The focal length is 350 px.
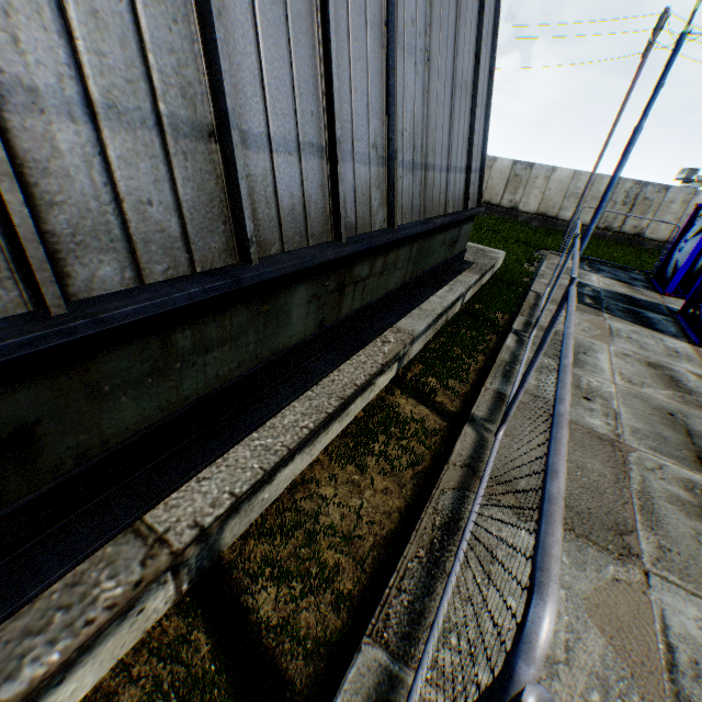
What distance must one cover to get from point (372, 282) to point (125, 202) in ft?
12.3

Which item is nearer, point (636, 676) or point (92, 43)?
point (92, 43)

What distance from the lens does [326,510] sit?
141 inches

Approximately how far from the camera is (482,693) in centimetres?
90

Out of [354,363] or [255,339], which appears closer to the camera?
[255,339]

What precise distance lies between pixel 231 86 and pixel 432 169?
15.3ft

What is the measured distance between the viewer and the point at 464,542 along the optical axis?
3102 millimetres

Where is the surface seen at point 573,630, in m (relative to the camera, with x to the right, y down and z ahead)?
(1.77, 2.23, 2.80)

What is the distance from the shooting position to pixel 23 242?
1.70 m

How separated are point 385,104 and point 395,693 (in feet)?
19.5

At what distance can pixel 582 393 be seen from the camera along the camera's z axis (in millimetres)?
5965

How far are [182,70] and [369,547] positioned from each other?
3.97m

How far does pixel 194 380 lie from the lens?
3.02m

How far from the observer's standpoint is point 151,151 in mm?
2236

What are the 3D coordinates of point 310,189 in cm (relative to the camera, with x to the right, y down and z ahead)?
(-41, -167, 362)

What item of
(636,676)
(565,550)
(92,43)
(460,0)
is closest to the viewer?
(92,43)

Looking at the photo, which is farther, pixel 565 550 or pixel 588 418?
pixel 588 418

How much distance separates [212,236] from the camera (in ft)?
8.91

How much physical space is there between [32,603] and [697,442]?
770 cm

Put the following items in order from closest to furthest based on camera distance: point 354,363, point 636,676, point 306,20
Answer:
point 636,676 < point 306,20 < point 354,363

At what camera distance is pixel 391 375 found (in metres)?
5.39

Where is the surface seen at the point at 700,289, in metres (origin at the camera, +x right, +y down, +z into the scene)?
(10.06, -1.78, 10.11)

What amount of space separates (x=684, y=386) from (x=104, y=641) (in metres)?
9.21
